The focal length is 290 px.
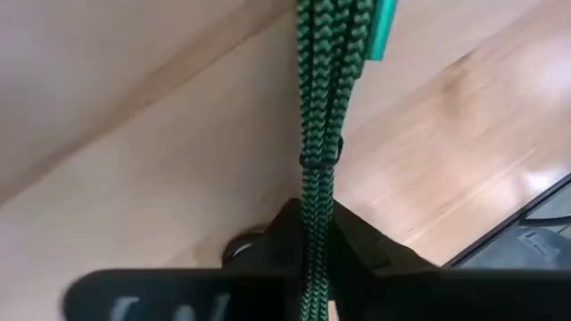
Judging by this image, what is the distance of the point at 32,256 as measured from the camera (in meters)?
0.083

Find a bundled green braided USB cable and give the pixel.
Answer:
(322, 98)

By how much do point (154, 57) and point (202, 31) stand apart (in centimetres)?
1.3

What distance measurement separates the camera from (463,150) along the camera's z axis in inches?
5.60

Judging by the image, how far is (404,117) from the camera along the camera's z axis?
113 mm

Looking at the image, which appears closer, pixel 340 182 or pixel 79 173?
pixel 79 173

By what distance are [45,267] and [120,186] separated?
3.6 centimetres

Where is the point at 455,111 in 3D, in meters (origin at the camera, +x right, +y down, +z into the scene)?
(0.072, -0.022, 0.124)

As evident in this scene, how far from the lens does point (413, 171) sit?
5.30 inches

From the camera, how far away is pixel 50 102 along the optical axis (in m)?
0.065

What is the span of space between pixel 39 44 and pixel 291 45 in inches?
2.25

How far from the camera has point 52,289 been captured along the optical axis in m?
0.091

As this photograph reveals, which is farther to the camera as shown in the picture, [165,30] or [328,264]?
[328,264]

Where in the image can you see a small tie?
(314, 178)

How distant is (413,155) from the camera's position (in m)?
0.128

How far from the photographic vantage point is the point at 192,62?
7.3 cm

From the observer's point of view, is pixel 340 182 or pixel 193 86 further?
pixel 340 182

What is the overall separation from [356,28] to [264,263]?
0.196ft

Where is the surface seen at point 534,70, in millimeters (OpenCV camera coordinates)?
(113, -42, 131)
